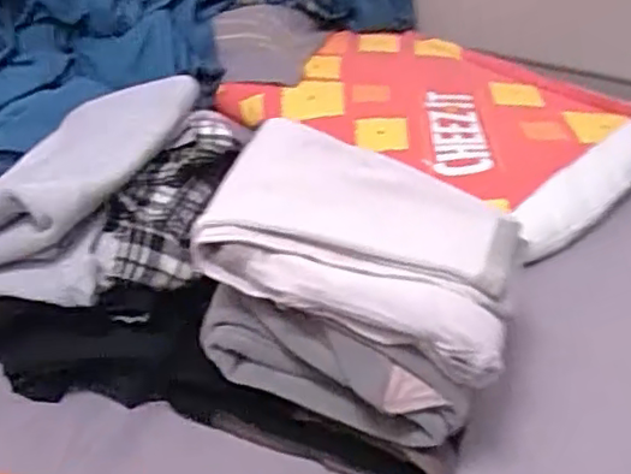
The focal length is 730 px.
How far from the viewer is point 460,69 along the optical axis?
1.096m

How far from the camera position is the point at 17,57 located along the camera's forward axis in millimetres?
1004

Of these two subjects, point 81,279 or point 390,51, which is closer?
point 81,279

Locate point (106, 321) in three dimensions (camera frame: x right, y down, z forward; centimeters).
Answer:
(-17.0, 6.9, 60.3)

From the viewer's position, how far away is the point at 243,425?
609 mm

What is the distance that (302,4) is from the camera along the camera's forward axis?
47.05 inches

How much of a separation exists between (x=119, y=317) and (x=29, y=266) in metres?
0.082

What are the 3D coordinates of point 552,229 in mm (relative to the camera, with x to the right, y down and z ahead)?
(266, -9, 819)

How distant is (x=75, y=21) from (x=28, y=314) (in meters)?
0.598

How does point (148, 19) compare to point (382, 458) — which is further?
point (148, 19)

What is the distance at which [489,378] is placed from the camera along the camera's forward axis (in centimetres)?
49.9

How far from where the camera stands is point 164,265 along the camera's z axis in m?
0.599

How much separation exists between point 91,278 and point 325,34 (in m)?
0.736

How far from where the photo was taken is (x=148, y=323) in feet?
1.975

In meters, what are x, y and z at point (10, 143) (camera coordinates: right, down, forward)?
(-0.383, -0.117, 0.918)

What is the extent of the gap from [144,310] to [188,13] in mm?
701

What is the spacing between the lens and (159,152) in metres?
0.704

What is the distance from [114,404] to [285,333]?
19.1 cm

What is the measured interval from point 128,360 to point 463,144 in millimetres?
505

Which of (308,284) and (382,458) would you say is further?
(382,458)

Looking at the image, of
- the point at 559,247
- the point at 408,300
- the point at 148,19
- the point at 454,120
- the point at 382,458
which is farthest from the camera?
the point at 148,19

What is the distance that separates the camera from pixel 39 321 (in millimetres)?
602

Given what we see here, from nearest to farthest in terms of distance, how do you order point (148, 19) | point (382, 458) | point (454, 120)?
point (382, 458) < point (454, 120) < point (148, 19)
